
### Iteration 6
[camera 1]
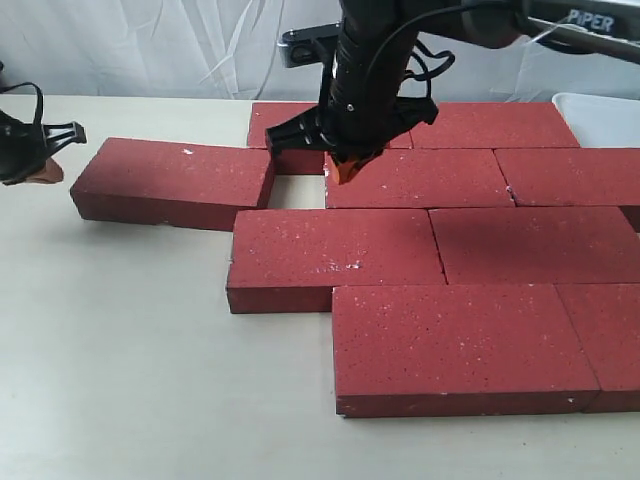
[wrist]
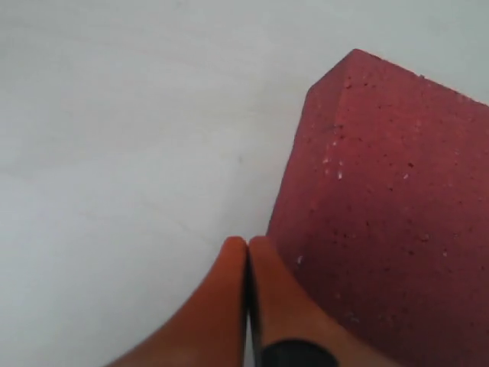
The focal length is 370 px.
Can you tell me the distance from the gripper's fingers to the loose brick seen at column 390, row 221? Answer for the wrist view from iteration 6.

Around 5.4 cm, I'd say.


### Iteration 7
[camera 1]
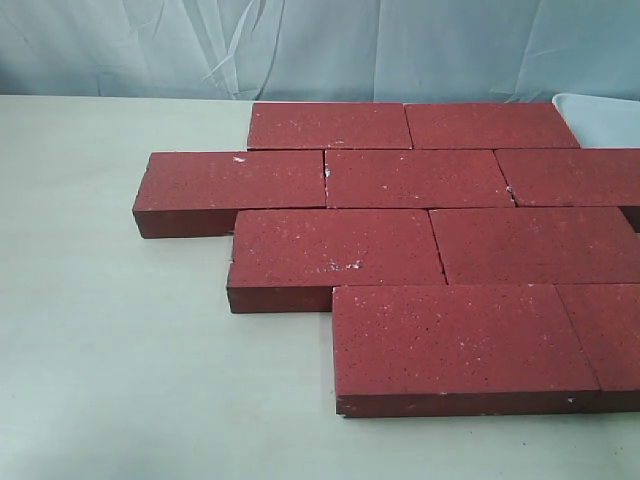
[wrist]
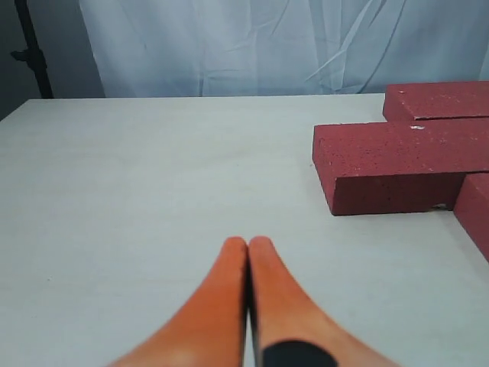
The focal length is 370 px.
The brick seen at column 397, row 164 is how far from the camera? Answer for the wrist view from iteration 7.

I'd say 39.0 cm.

